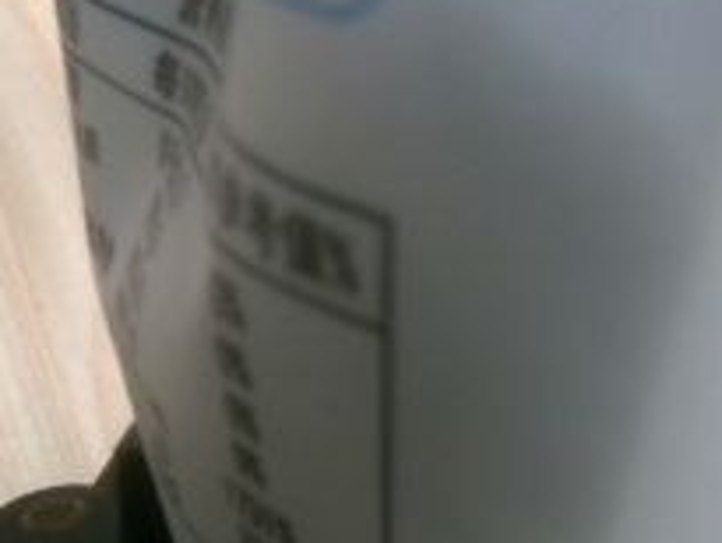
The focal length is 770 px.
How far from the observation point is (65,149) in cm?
20.1

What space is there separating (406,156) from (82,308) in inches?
6.14

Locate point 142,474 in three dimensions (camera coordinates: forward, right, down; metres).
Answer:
(0.089, -0.025, 0.024)

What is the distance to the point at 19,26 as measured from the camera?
20.6 centimetres

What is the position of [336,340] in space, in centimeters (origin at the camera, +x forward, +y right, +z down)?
(5.1, -0.2, 0.5)

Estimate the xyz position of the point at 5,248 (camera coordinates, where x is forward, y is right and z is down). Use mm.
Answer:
(174, -80, -5)

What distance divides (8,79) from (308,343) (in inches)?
6.87

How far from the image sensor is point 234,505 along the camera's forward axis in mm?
62

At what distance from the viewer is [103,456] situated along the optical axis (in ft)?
0.567

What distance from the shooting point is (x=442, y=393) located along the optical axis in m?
0.050

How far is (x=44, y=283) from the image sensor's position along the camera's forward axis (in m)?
0.179

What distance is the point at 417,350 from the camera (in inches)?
1.93

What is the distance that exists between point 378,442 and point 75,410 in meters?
0.138

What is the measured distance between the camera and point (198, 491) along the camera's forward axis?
6.4 centimetres

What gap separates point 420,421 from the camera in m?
0.051
